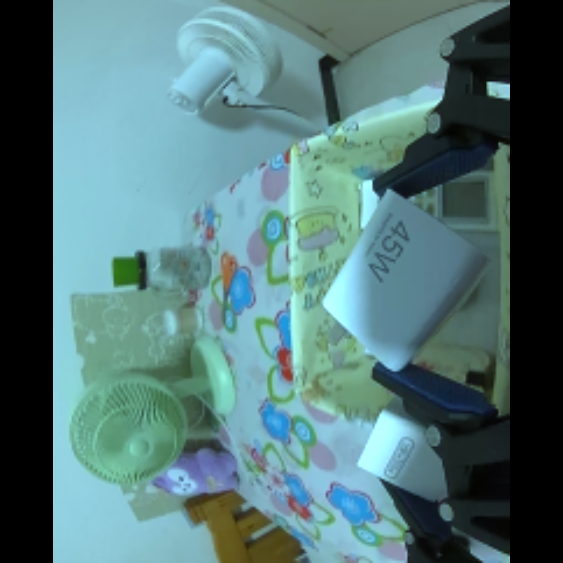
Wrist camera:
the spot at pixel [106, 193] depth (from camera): 518 millimetres
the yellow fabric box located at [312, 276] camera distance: 207 millimetres
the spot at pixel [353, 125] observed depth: 152 millimetres
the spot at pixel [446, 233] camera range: 79 millimetres
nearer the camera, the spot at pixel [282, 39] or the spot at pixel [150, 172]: The spot at pixel [150, 172]
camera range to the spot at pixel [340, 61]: 1035 millimetres
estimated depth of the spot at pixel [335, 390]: 202 millimetres
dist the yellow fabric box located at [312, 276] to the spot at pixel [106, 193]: 553 millimetres
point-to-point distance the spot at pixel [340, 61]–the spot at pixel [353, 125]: 1326 millimetres
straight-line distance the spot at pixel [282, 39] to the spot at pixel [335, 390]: 1280 millimetres
